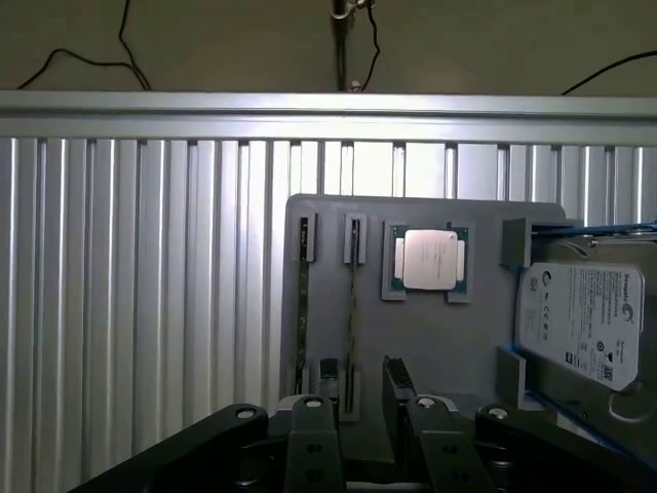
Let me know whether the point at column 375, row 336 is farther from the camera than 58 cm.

No.

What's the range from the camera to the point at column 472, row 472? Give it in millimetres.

Approx. 74 mm.

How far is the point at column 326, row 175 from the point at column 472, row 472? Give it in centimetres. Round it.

Approx. 26 cm.

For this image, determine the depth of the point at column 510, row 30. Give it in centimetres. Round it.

Approx. 109 cm.

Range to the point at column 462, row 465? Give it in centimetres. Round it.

Approx. 8 cm.

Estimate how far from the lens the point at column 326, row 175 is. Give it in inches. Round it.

Approx. 12 in.

